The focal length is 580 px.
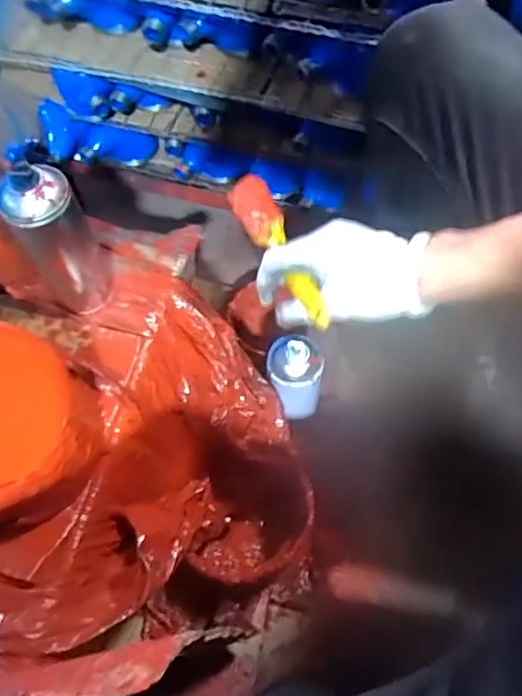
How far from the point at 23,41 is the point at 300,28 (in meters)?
0.378

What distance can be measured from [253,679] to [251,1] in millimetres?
725

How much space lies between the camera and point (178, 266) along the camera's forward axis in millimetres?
644

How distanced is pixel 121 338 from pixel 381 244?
278mm

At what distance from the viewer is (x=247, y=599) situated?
0.654m

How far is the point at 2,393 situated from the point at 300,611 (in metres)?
0.424

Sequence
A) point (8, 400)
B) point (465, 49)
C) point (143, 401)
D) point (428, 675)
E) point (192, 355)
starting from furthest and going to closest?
point (192, 355) > point (143, 401) > point (8, 400) > point (465, 49) > point (428, 675)

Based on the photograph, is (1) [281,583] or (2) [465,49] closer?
(2) [465,49]

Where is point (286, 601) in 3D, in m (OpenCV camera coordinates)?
(0.030, 0.298, 0.679)

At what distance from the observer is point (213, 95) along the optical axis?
2.184ft

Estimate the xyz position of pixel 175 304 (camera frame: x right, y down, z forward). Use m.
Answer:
(-0.091, -0.046, 0.618)

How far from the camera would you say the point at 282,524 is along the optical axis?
2.337 feet

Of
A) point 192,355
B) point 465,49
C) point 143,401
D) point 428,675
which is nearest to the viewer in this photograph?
point 428,675

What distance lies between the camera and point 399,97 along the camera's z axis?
1.514ft

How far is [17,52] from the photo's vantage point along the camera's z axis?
0.721m

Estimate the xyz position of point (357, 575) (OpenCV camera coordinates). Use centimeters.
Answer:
(11.7, 27.5, 69.8)

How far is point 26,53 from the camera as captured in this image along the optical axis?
722 mm

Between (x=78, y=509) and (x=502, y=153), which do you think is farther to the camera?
(x=78, y=509)

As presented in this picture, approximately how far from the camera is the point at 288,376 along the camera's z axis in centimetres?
64.9

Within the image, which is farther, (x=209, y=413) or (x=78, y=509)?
(x=209, y=413)

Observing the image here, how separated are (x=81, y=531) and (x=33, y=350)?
16.8 cm

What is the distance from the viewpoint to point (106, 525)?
547 mm

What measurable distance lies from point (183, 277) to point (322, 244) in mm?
224
